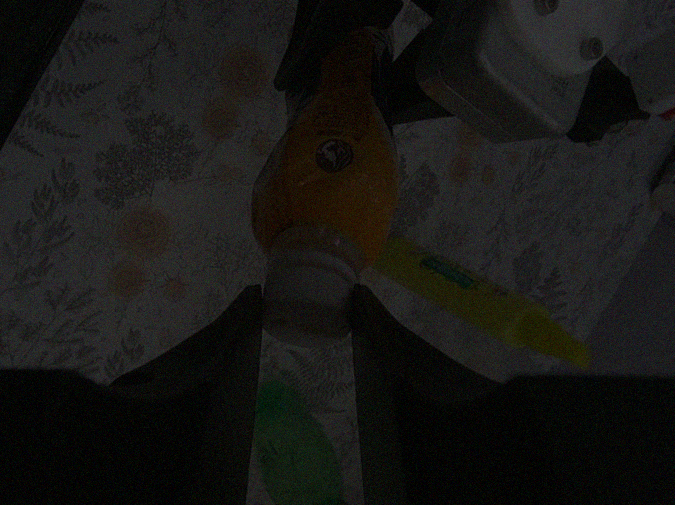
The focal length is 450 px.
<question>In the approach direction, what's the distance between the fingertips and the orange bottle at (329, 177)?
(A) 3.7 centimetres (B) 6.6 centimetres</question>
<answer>A</answer>
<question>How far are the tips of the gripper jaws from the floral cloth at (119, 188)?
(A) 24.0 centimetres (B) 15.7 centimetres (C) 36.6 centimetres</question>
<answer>A</answer>
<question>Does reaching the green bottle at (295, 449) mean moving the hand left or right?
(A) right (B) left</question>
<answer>B</answer>
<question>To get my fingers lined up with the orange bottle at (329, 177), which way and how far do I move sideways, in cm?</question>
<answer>right 0.7 centimetres</answer>
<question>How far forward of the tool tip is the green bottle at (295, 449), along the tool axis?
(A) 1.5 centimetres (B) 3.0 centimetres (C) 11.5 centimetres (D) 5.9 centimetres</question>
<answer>A</answer>
